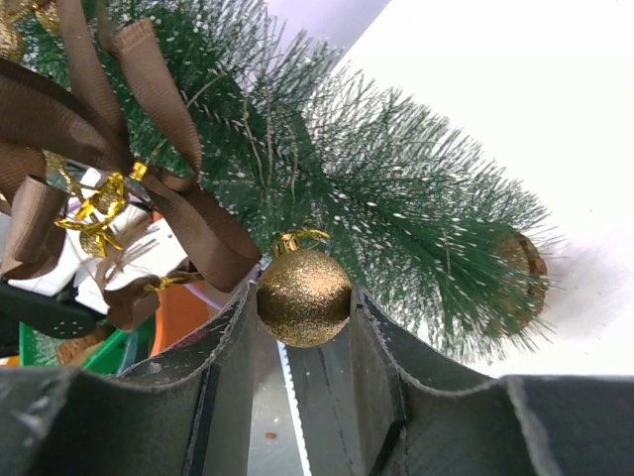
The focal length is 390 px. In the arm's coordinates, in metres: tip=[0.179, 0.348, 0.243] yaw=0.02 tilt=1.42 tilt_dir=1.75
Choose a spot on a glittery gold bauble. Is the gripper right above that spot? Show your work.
Glittery gold bauble: at (304, 302)
Going straight down, the gripper lands at: (307, 294)
Error right in the picture ≈ 0.004 m
Error up in the picture ≈ -0.006 m
Picture right, in the arm's axes = (cos(yaw), sin(yaw)) = (cos(0.02), sin(0.02)) = (1.000, 0.020)
Picture up, in the arm's axes = (-sin(yaw), cos(yaw)) = (-0.020, 1.000)
Move = error right · picture right + error up · picture up = 0.004 · (1.000, 0.020) + (-0.006) · (-0.020, 1.000) = (0.004, -0.006) m
Goal = tip + move = (0.179, 0.348) + (0.004, -0.006) = (0.183, 0.342) m
Distance to move = √(0.004² + (-0.006)²) = 0.007 m
Lined up (within 0.02 m)? 0.007 < 0.02, so yes
